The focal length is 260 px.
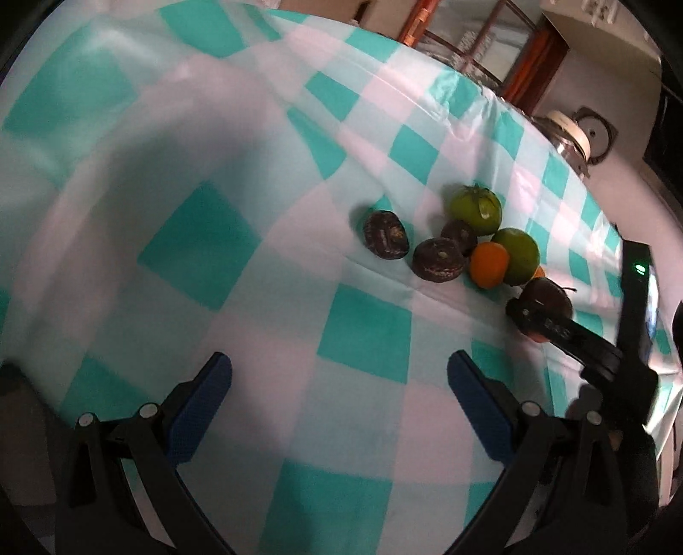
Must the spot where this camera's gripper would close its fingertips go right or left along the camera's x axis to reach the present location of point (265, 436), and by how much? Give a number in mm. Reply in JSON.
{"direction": "left", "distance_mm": 34}

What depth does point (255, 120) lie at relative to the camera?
0.113 metres

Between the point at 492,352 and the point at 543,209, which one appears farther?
the point at 543,209

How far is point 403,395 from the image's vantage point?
0.460 feet

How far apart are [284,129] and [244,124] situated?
0.082ft

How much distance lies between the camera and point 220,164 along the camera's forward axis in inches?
4.49

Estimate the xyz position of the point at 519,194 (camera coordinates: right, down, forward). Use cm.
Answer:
(24.3, -11.8, 28.1)

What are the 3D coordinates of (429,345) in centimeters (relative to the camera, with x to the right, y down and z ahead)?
(6.2, 4.4, 17.0)

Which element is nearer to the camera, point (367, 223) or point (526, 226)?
point (367, 223)

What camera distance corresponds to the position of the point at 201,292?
130 millimetres

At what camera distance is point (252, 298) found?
144mm

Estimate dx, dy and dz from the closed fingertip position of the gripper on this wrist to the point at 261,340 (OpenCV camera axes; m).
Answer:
(-0.041, -0.004, 0.001)

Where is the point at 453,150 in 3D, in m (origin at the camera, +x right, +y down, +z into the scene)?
(0.139, -0.161, 0.274)

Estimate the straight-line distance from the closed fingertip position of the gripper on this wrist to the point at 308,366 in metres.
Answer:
0.019

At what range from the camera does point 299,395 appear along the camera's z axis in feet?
0.397

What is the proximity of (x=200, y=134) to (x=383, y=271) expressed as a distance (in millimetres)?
154

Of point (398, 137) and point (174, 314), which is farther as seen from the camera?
point (398, 137)

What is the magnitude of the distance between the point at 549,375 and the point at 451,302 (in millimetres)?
151

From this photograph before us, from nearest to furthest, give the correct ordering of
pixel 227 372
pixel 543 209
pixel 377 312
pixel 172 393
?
pixel 172 393
pixel 227 372
pixel 377 312
pixel 543 209

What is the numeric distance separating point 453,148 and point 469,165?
1.16 inches

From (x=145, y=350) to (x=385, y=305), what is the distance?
0.490 feet

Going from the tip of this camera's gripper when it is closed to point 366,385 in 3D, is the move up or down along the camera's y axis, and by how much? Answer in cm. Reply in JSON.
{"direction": "down", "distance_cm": 2.2}

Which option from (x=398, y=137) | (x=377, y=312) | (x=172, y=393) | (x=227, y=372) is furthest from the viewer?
(x=398, y=137)

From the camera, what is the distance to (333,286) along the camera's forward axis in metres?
0.171

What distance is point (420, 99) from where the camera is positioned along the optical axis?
0.806 feet

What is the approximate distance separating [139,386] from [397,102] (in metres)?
0.339

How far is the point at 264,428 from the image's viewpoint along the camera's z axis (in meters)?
0.104
